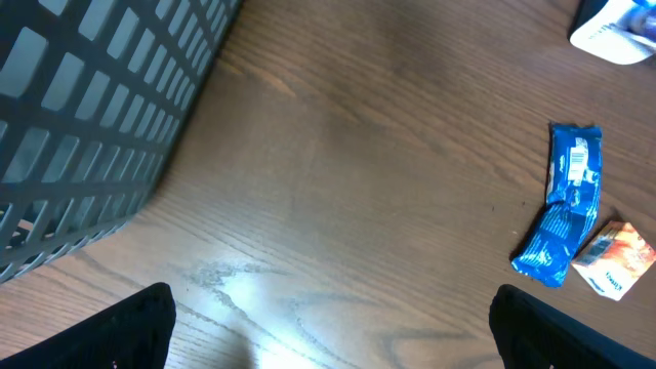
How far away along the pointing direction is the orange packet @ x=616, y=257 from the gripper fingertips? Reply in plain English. About 22.2 cm.
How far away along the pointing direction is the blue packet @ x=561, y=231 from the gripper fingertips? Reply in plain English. About 23.7 cm.
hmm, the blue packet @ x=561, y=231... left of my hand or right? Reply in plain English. Right, judging by the image.
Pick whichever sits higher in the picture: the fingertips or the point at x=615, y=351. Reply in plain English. In the picture, the fingertips appear higher than the point at x=615, y=351.
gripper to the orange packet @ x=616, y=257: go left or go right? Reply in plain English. Going by the photo, right.
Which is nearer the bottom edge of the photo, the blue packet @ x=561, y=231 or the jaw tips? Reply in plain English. The jaw tips are nearer the bottom of the photo than the blue packet @ x=561, y=231.
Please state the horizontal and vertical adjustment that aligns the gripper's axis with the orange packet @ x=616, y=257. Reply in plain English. Move the gripper 31.8 cm to the right and 16.0 cm down.
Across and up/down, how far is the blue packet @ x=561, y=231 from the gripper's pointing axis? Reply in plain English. To center the blue packet @ x=561, y=231 on the tool axis, the gripper moves 25.7 cm to the right and 13.5 cm down.
